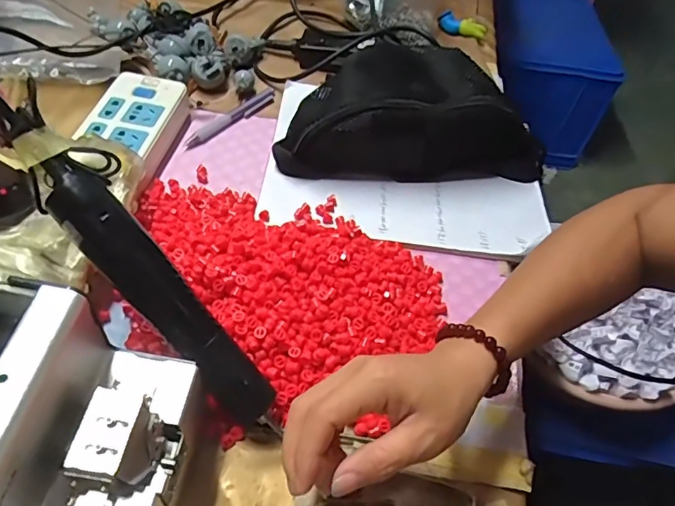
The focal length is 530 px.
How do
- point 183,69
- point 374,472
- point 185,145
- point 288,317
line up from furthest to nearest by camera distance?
point 183,69 → point 185,145 → point 288,317 → point 374,472

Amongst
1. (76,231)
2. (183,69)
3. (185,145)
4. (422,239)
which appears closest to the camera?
(76,231)

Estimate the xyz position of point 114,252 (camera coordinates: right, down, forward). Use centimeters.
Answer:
(-14.4, 0.0, 33.9)

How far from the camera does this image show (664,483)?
1.681ft

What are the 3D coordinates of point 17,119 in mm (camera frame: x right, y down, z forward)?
(-197, -83, 324)

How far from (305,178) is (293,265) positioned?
0.149 metres

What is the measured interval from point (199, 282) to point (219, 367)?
9.0 cm

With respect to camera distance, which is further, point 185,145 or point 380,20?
point 380,20

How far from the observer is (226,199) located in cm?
52.4

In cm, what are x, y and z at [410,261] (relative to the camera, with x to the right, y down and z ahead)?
(6.7, 0.8, 48.8)

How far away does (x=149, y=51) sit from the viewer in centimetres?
64.9

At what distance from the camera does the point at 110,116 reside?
557mm

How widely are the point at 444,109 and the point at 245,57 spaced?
0.305 metres

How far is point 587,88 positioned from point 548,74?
5.76 inches

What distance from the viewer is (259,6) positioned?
817 millimetres

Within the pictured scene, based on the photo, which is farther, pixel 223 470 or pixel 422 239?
pixel 422 239

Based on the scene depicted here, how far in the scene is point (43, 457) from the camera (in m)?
0.271

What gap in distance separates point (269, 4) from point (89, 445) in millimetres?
730

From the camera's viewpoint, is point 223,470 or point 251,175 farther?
point 251,175

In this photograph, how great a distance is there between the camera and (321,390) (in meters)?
0.292

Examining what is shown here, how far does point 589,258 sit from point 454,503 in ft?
0.637

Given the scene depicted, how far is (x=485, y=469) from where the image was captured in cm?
39.0

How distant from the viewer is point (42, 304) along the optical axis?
27.1 cm
